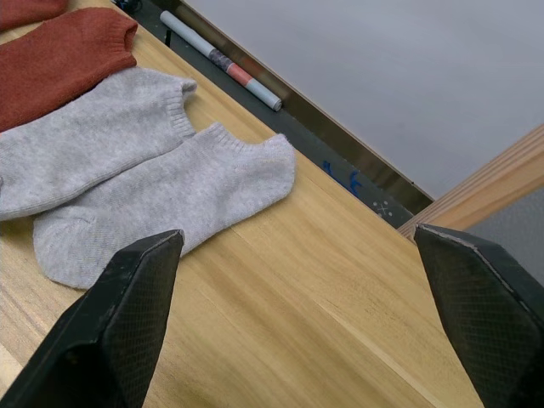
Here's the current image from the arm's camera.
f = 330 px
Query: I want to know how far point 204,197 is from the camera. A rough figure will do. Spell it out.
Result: Twenty-three centimetres.
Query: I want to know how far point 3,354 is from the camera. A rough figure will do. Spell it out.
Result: Fifteen centimetres.
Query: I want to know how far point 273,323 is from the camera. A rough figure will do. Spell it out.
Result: Twenty centimetres.
